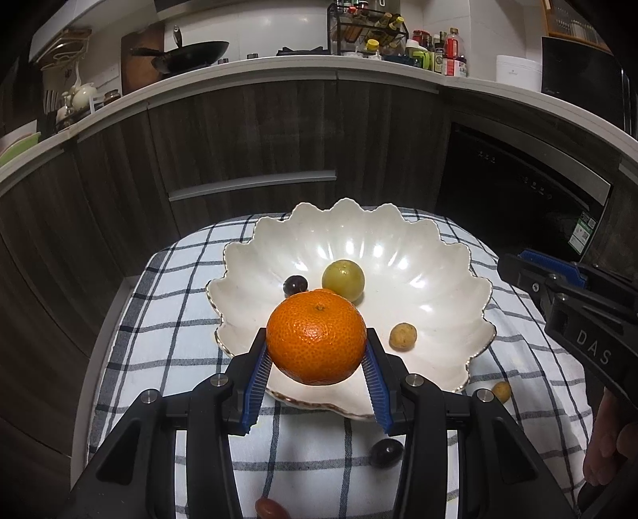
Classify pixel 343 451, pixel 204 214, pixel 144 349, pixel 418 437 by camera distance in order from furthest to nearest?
1. pixel 204 214
2. pixel 144 349
3. pixel 343 451
4. pixel 418 437

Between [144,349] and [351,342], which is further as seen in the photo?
[144,349]

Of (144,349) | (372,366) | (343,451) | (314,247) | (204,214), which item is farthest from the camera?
(204,214)

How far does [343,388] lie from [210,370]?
0.425 ft

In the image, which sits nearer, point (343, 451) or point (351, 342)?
point (351, 342)

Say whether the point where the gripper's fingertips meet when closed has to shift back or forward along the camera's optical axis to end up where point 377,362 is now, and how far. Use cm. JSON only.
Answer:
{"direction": "back", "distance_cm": 4.7}

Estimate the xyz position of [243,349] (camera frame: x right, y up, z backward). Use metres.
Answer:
(-0.057, -0.062, -0.181)

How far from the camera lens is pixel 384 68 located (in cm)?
51.5

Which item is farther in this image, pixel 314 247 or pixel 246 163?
pixel 246 163

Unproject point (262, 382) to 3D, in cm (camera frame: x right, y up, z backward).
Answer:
(-2.1, -4.3, -8.7)

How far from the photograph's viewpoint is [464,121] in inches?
21.89

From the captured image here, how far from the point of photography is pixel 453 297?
0.794ft

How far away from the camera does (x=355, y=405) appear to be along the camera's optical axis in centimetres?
17.1

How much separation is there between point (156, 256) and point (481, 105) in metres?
0.882

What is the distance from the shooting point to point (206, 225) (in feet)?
2.659

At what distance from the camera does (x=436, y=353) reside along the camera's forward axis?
20.8 centimetres

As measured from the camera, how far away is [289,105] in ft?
1.941

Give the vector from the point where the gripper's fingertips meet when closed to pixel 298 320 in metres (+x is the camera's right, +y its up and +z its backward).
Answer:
(-0.006, 0.016, 0.037)

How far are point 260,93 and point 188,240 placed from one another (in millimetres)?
489

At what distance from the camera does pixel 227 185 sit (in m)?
0.726

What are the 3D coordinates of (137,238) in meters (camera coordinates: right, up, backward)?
(-0.701, 0.133, -0.772)

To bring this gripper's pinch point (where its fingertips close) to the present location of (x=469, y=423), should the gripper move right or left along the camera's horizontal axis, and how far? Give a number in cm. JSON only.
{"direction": "right", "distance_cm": 4.8}

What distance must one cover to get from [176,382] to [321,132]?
72.8cm

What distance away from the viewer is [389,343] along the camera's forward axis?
0.227m

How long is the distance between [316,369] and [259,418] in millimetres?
142

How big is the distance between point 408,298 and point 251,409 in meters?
0.250

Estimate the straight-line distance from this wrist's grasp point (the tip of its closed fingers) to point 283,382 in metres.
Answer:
0.073
